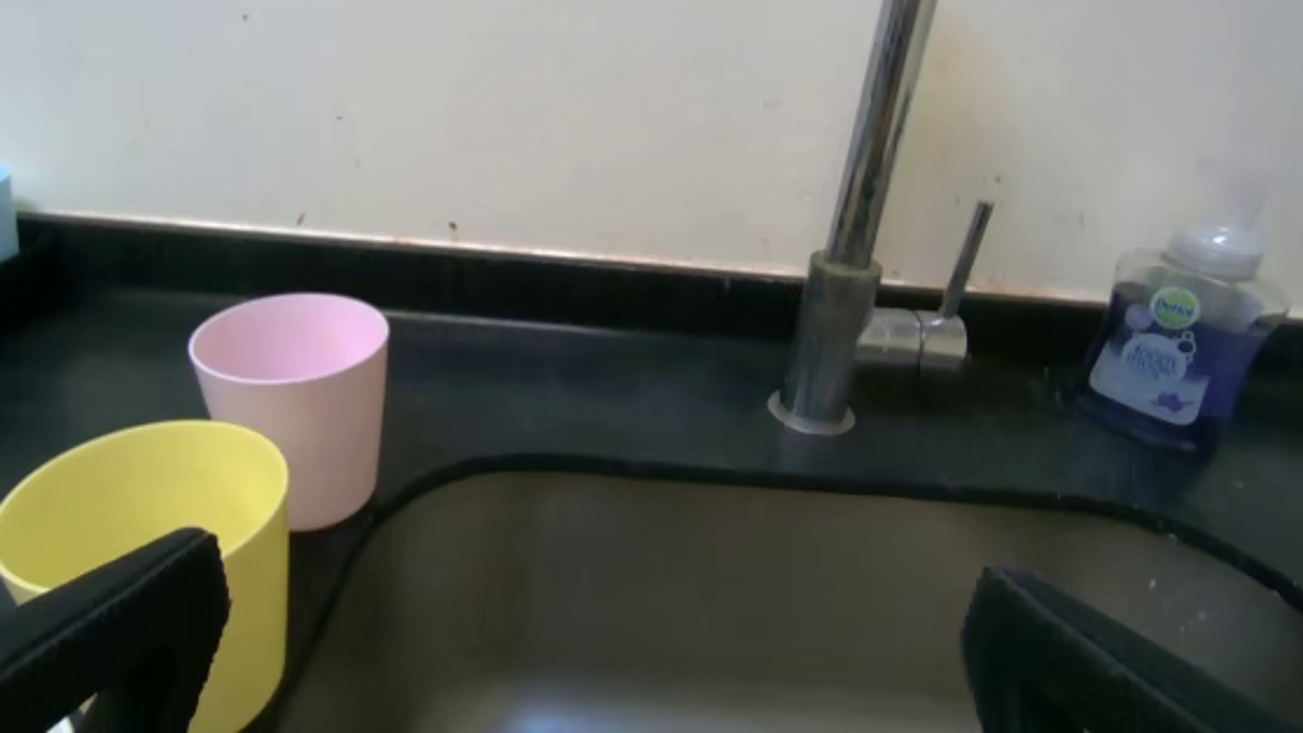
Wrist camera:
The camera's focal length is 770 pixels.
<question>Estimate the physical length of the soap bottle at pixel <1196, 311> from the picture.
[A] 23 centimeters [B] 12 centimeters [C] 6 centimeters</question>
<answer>B</answer>
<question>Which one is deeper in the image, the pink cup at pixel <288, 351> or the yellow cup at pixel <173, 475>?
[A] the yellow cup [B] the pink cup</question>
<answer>B</answer>
